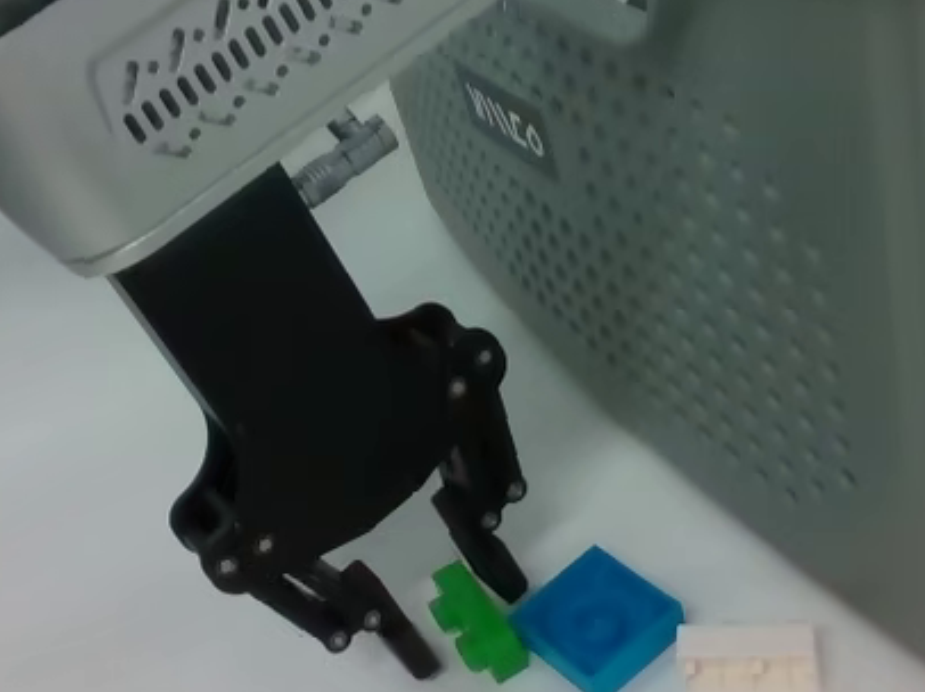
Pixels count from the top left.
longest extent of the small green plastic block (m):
0.035
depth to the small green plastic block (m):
0.354
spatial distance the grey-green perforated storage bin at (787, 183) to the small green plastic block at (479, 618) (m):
0.151
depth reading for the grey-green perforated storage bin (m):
0.257
